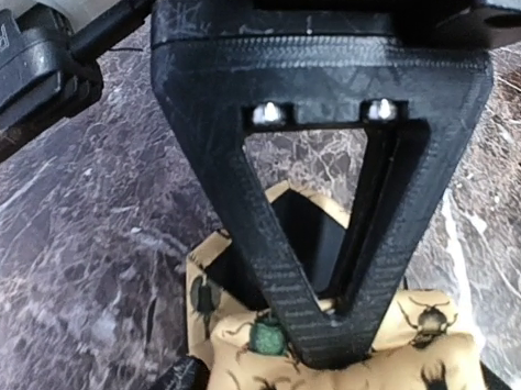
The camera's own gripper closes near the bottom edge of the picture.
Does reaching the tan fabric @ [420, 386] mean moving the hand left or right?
Right

